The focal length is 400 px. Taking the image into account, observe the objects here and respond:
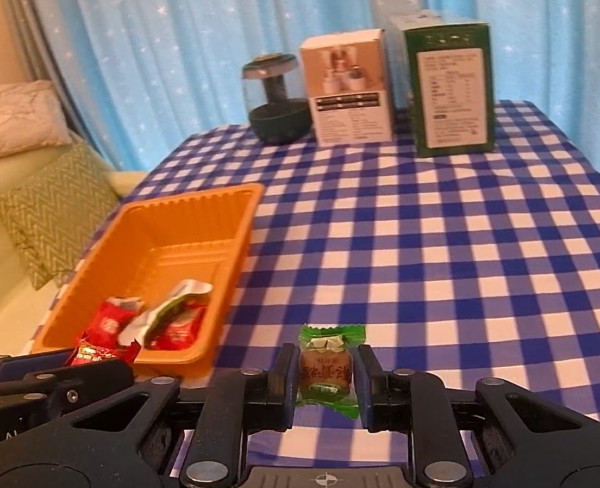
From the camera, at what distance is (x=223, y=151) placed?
0.808 m

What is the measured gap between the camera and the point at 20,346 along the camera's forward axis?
38.24 inches

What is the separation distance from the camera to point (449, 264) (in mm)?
410

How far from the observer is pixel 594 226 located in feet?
1.300

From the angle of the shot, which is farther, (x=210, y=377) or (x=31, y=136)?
(x=31, y=136)

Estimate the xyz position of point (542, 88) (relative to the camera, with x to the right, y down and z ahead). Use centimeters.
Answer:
(52.1, -34.4, 72.7)

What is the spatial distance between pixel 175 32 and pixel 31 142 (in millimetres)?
674

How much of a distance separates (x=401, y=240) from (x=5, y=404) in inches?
16.77

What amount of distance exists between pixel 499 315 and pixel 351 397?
26.9cm

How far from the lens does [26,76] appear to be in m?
1.386

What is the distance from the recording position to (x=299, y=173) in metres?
0.646

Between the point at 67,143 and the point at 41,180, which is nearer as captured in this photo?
the point at 41,180

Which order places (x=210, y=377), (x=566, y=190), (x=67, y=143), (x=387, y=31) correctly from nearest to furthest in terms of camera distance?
(x=210, y=377) → (x=566, y=190) → (x=387, y=31) → (x=67, y=143)

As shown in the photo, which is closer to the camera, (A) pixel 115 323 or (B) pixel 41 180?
(A) pixel 115 323

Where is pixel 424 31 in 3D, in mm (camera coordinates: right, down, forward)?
(167, -294, 488)

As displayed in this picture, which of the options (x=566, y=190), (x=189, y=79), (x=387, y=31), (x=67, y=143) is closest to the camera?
(x=566, y=190)

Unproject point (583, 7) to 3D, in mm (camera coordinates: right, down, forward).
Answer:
(580, -506, 589)

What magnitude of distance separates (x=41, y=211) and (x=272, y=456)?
1.238 meters

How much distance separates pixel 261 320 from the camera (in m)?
0.409

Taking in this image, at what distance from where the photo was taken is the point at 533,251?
0.392 meters

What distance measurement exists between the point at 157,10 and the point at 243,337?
3.423ft

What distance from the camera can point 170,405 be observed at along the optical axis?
0.082 m
